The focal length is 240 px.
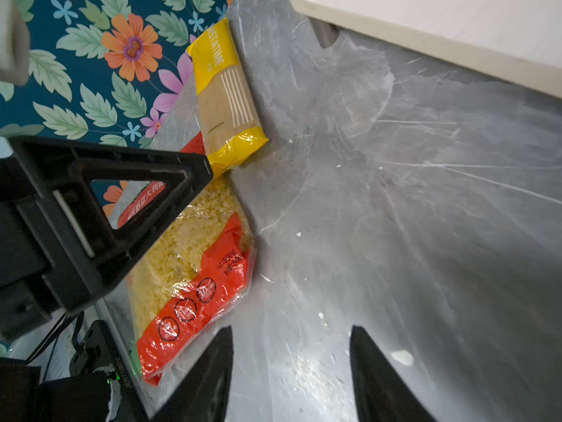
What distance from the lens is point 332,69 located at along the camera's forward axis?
0.881 feet

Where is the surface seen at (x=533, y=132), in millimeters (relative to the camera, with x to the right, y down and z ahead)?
(178, -52, 158)

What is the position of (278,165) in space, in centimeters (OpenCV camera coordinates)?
(-0.1, -4.9, 26.8)

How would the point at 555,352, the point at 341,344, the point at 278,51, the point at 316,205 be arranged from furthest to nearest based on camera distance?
the point at 278,51 → the point at 316,205 → the point at 341,344 → the point at 555,352

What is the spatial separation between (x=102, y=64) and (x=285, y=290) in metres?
0.485

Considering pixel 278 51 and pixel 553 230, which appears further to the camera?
pixel 278 51

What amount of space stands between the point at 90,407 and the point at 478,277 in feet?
1.208

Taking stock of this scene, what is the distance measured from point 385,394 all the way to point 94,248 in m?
0.117

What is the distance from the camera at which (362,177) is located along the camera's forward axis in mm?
213

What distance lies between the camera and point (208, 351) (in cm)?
7.9

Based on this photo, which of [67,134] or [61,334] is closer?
[61,334]

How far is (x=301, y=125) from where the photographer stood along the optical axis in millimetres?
269

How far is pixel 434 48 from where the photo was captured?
0.499ft

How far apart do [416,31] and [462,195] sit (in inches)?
4.46

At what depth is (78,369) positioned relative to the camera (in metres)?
0.317

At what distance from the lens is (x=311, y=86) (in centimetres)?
27.8

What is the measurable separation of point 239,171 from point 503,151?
0.823 feet

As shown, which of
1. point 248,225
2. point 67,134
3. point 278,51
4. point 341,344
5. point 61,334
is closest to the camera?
point 341,344

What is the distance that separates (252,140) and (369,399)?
0.769 feet

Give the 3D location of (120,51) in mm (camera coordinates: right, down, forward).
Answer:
(-289, -269, 428)

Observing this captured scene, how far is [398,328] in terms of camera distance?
0.549 feet

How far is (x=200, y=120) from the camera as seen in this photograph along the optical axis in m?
0.327

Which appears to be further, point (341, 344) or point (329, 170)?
point (329, 170)
